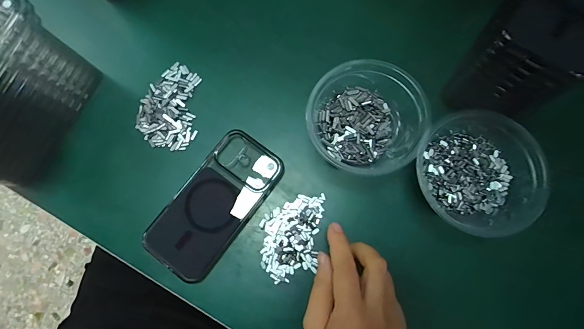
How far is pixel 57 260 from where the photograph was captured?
41.32 inches

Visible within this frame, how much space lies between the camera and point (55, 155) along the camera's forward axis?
33.4 centimetres

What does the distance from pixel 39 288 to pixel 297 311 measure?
1.16m

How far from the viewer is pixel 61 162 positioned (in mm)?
334

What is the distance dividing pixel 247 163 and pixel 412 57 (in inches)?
9.19

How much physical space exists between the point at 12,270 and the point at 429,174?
1.35m

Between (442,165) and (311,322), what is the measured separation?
0.626ft

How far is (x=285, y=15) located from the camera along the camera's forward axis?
0.44 m

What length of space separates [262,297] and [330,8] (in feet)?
1.21

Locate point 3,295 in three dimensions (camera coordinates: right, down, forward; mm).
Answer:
(-950, 432, 1024)

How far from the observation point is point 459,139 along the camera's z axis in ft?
1.01

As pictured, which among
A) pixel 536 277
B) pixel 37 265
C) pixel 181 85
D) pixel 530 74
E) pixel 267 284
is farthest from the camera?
pixel 37 265

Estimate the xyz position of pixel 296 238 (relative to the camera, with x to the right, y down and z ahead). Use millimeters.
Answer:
(4, 74, 310)

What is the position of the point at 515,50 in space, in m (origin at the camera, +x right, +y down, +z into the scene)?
(0.176, -0.090, 0.245)

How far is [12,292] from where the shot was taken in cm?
103.0

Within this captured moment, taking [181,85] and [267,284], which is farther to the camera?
[181,85]

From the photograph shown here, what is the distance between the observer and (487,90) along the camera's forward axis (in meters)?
0.28

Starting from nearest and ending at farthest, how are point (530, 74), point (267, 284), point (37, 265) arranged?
point (530, 74), point (267, 284), point (37, 265)

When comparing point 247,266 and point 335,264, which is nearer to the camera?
point 335,264

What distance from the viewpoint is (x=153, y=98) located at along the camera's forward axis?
13.64 inches

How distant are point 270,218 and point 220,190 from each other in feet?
0.19

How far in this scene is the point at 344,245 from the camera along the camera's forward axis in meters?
0.27

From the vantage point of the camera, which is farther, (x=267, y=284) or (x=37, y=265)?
(x=37, y=265)
